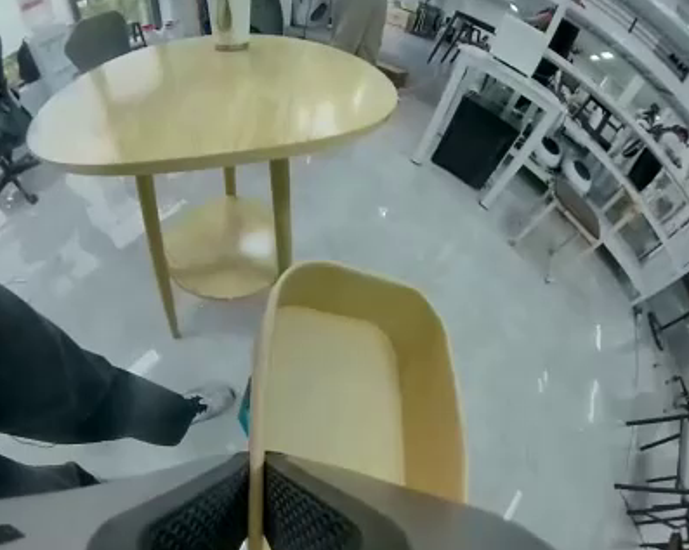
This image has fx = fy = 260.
<question>How much distance separates the camera from the round wooden table at (217,99)? In m, please.</question>
<answer>~0.278 metres</answer>
<question>How much distance separates the camera from the point at (52,191)? In m, please.</question>
<answer>~0.915 metres</answer>
<question>How much distance separates the camera from the point at (37,455)? In m, please.</question>
<answer>~0.317 metres</answer>
